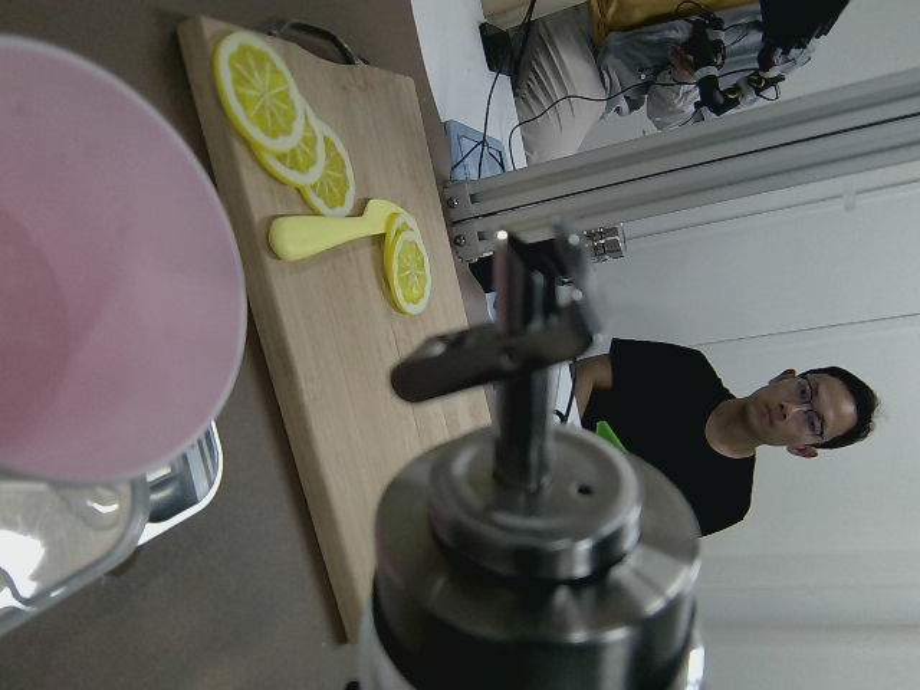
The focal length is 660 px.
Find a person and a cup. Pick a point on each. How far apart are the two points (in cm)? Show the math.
Person: at (749, 433), depth ~ 150.6 cm
Cup: at (88, 288), depth ~ 16.2 cm
Difference in the image plane ~ 77.4 cm
Depth difference = 150.6 - 16.2 = 134.4 cm
Straight-line distance = sqrt(difference in the image plane**2 + depth difference**2) = sqrt(77.4**2 + 134.4**2) = 155.1 cm
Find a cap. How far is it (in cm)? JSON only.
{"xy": [523, 519], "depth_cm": 16.8}
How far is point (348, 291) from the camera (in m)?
0.39
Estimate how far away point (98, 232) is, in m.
0.15
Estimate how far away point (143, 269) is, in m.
0.16
